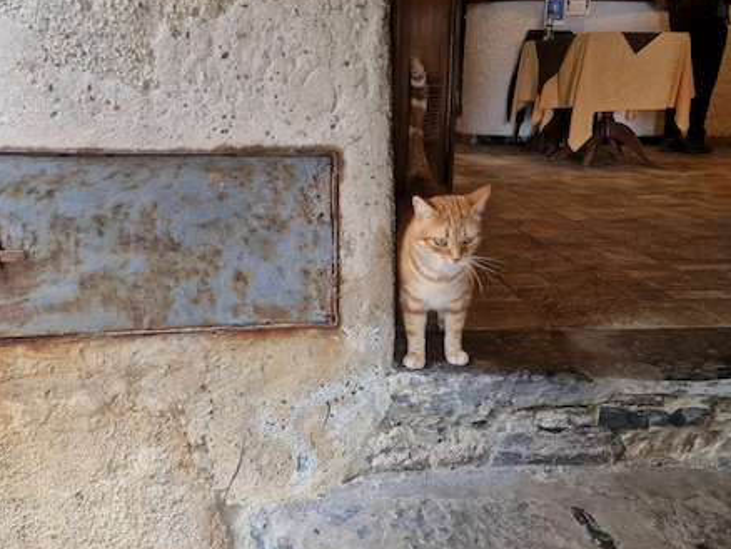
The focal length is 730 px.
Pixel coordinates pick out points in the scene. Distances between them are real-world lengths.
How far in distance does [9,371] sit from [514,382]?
111 centimetres

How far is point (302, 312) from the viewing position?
1630 mm

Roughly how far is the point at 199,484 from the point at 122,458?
7.2 inches

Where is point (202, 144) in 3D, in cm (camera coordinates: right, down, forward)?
(-33, -27, 150)

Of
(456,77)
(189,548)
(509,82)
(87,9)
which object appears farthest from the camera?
(509,82)

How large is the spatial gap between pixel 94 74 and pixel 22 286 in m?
0.46

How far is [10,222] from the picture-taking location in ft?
4.86

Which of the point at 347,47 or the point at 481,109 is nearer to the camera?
the point at 347,47

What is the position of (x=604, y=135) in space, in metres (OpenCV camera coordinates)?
(1.78, -1.03, 5.47)

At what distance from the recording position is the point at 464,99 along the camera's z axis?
6.55 metres

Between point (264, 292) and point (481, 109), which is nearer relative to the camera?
point (264, 292)

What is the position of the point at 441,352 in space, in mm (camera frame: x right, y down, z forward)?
(185, 192, 1782)

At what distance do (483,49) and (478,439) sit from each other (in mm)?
5348

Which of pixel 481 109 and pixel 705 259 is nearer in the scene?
pixel 705 259

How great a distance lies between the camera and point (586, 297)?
222cm

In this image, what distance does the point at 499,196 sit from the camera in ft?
13.1

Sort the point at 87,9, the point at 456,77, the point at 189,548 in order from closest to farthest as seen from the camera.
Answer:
the point at 87,9 → the point at 189,548 → the point at 456,77

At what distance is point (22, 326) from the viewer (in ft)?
5.03

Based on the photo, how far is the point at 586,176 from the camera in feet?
15.7

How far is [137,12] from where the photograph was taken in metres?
1.42

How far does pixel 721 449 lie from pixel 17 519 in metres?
1.65

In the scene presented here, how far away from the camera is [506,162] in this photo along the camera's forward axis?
18.0 ft

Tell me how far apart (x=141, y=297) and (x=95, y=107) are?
40 cm
